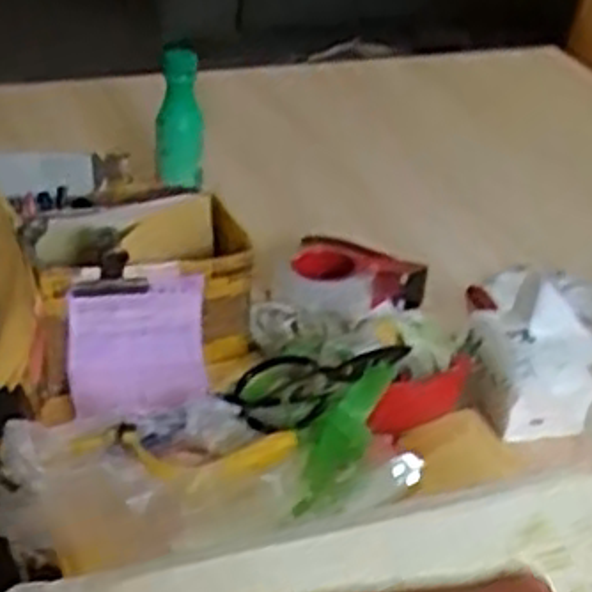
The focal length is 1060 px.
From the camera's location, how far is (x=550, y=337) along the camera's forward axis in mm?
1107

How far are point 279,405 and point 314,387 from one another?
0.038 meters

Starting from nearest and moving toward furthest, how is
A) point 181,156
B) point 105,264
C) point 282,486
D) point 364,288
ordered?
point 282,486 → point 105,264 → point 364,288 → point 181,156

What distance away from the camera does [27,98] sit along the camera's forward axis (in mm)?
1972

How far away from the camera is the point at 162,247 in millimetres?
1119

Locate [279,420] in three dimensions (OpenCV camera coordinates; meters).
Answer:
(-0.016, 0.120, 1.011)

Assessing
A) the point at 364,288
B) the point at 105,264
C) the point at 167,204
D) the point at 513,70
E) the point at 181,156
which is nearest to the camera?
the point at 105,264

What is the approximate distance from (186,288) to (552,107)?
1.048 metres

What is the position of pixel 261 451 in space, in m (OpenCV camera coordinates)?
(-0.031, 0.138, 0.938)

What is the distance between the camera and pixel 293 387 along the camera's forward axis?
3.357 ft

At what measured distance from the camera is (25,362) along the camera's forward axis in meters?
1.079

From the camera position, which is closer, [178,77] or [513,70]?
[178,77]

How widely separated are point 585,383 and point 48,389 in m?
0.561

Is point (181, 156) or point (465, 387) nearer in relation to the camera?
point (465, 387)

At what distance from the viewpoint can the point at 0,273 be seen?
125.1cm

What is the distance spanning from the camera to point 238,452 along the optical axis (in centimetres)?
94.4

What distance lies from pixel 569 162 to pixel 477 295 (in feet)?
2.323

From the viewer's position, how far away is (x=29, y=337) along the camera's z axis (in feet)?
3.560

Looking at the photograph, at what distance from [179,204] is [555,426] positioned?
465mm

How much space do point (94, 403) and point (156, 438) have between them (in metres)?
0.132

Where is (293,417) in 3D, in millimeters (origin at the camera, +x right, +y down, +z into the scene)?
(-3, 116, 1006)

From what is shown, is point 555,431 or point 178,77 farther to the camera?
point 178,77

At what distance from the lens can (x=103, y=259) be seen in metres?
1.026
